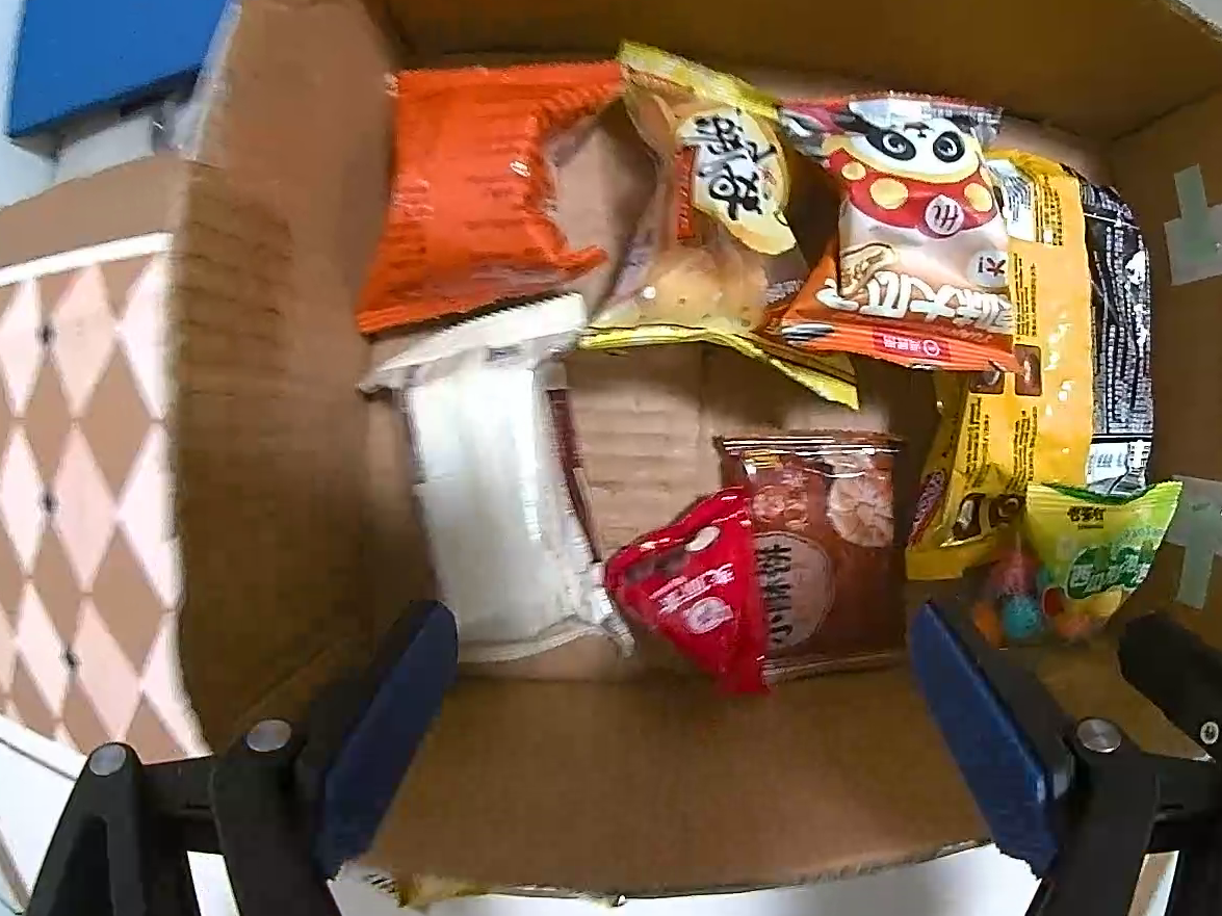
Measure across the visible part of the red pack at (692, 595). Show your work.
True size ≈ 4.7 cm
Edges: (617, 605), (760, 587)
Size in the image = √((760 − 617)² + (605 − 587)²) = 144 px
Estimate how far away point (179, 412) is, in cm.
11.0
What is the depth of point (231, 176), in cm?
11.9
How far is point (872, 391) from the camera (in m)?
0.23
